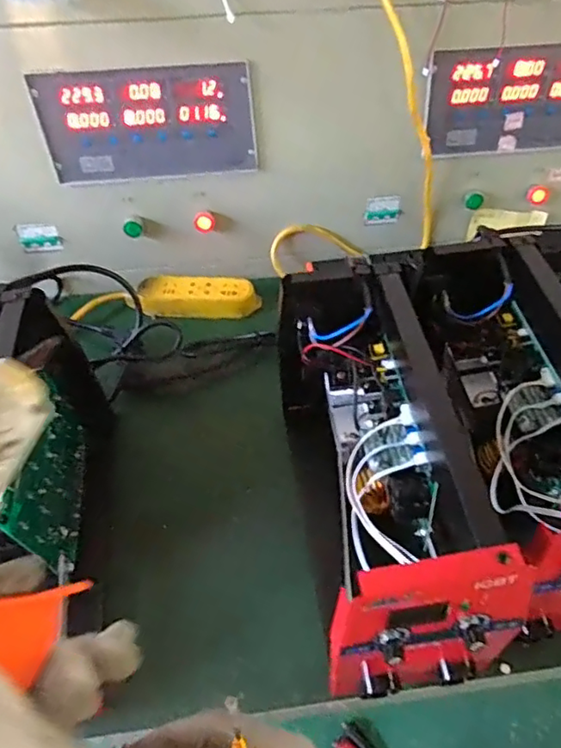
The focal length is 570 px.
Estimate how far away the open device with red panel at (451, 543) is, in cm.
55.9
